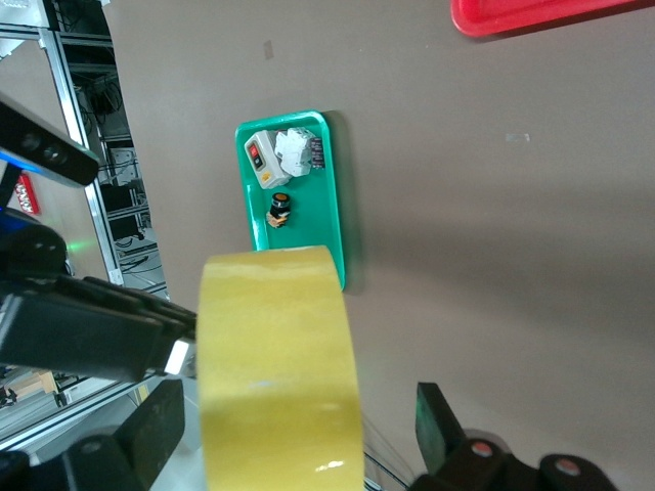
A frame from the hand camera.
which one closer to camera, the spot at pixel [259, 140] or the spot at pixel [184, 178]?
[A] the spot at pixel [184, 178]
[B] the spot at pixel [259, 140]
B
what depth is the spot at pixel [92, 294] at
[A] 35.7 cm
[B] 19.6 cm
B
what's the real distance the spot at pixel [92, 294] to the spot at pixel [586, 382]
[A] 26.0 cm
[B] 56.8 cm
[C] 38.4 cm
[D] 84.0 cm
B
